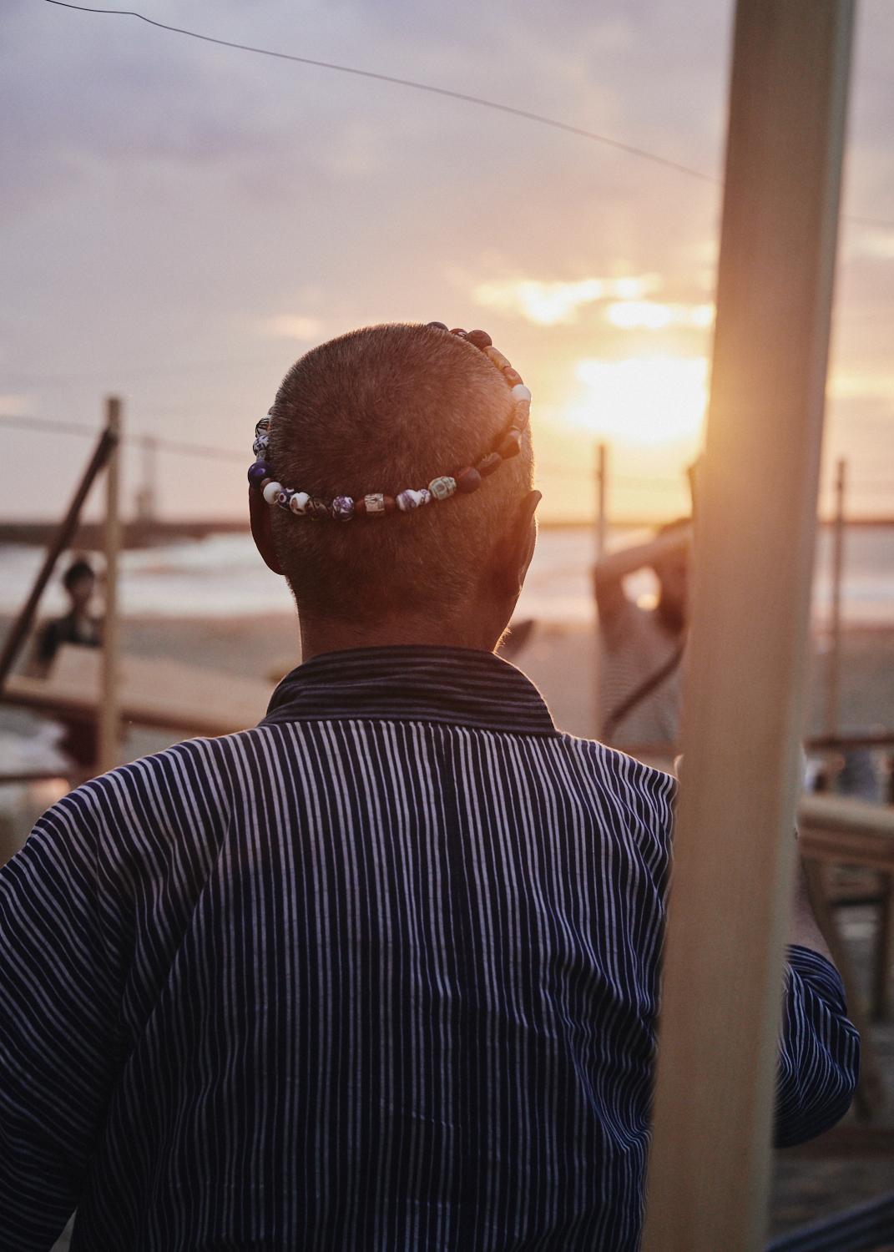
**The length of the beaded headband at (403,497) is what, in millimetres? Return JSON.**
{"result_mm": 175}

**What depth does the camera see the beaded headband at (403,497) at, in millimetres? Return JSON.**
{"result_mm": 979}

